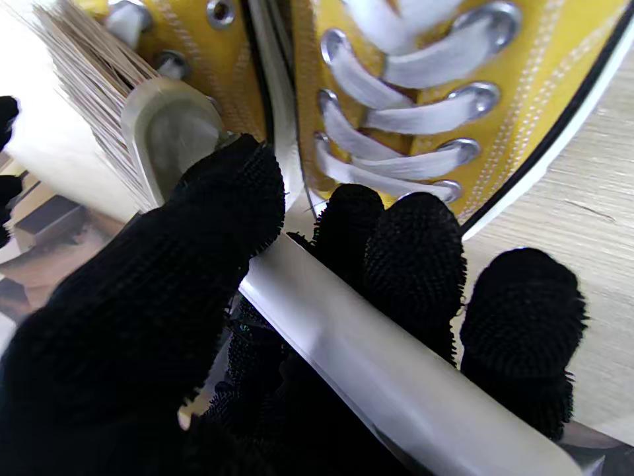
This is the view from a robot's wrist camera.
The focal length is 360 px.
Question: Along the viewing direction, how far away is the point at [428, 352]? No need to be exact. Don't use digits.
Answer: Eighty-eight millimetres.

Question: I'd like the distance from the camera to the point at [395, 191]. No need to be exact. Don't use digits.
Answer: One hundred fourteen millimetres.

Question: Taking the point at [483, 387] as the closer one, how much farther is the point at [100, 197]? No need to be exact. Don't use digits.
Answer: Four hundred fifty-three millimetres.

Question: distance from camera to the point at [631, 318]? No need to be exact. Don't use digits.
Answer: One hundred eighty-one millimetres.

